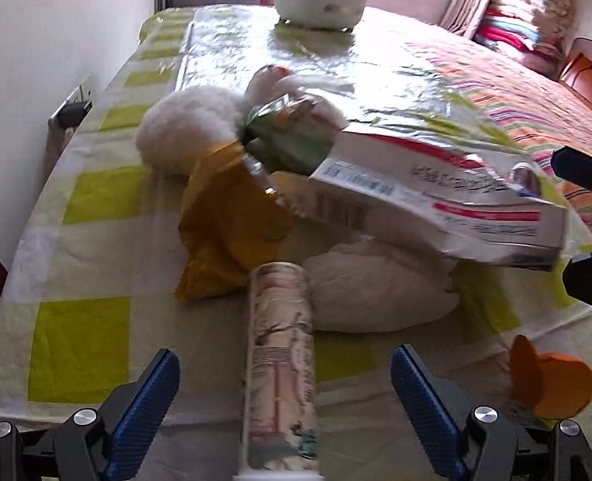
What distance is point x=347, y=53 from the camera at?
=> 49.2 centimetres
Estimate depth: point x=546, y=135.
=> 44.7 centimetres
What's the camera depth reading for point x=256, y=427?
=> 9.1 centimetres
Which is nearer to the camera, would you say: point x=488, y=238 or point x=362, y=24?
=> point x=488, y=238
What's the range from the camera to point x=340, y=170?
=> 15.9 centimetres
